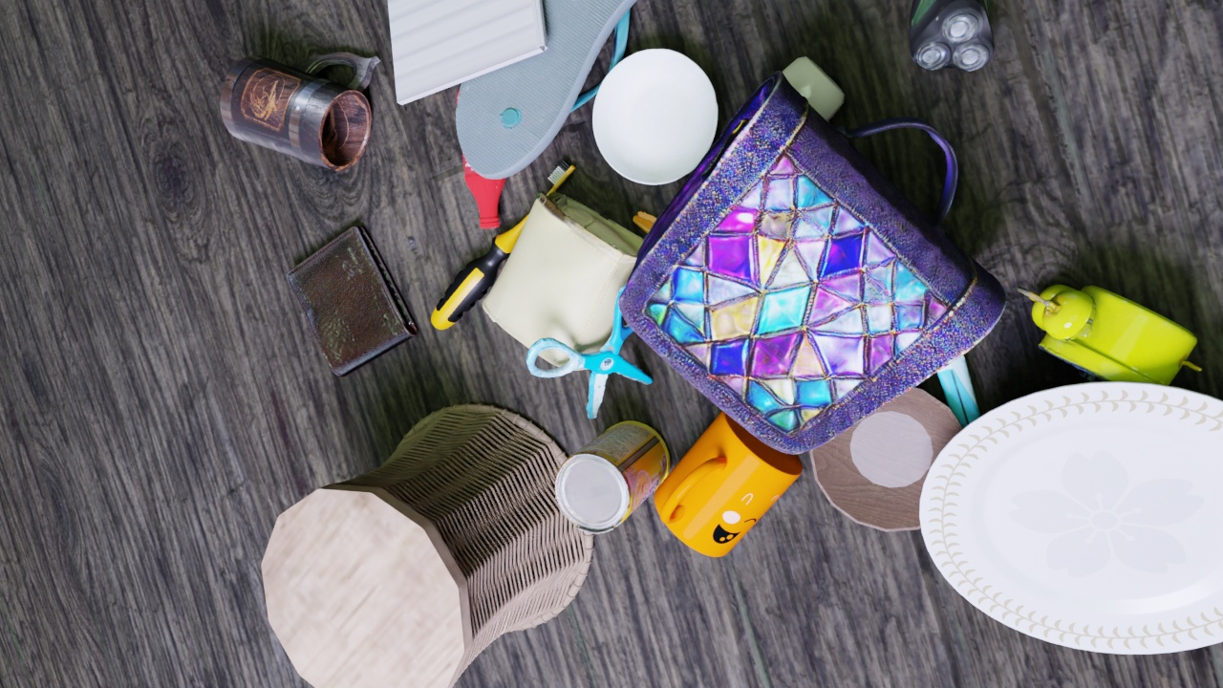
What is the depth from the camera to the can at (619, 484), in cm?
72.6
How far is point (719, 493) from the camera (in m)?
0.65
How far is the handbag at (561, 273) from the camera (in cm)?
73.0
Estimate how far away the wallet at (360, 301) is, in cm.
84.7
